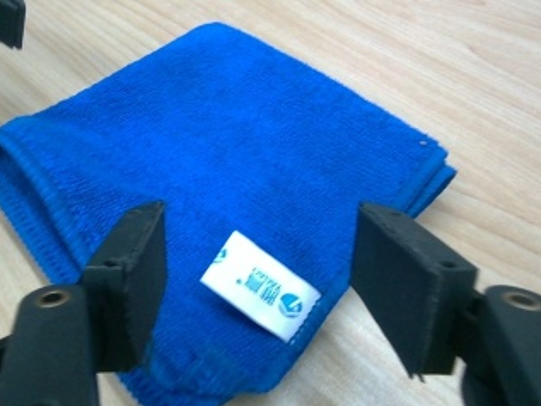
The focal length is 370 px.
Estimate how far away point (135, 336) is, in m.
0.073
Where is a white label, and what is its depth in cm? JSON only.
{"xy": [248, 277], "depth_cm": 11.8}
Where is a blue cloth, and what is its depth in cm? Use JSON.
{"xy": [217, 130], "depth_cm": 17.4}
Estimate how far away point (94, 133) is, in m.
0.171
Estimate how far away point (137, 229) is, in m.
0.086
